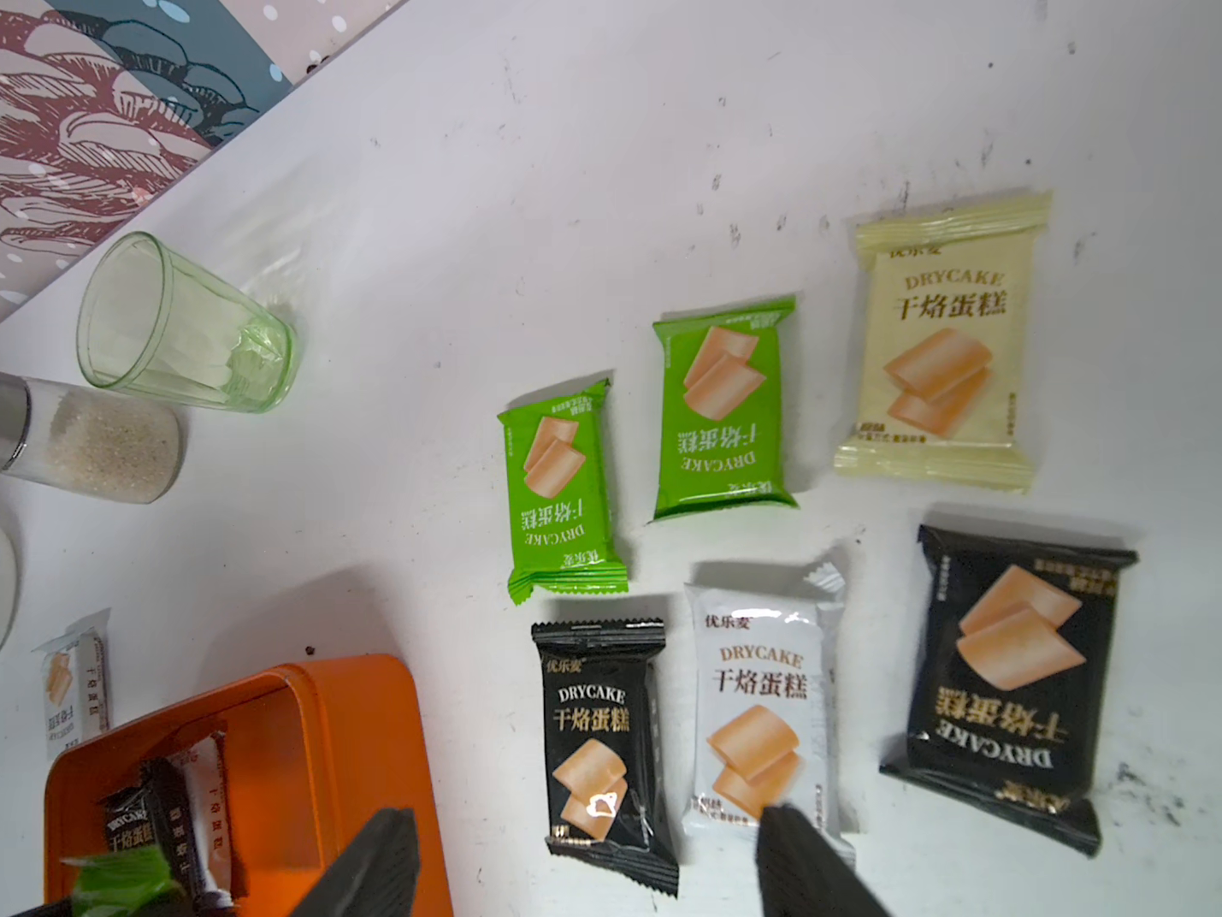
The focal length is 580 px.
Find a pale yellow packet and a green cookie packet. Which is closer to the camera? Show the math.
Pale yellow packet: pixel (947, 265), depth: about 18.7 cm
Green cookie packet: pixel (724, 397), depth: about 21.2 cm
Depths: 18.7 < 21.2
Closer to the camera: pale yellow packet
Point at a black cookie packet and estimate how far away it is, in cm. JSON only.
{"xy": [1020, 618], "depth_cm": 16.7}
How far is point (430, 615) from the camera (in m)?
0.272
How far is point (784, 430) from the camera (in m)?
0.215
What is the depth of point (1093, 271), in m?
0.182
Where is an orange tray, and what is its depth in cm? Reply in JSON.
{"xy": [325, 739], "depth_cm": 21.8}
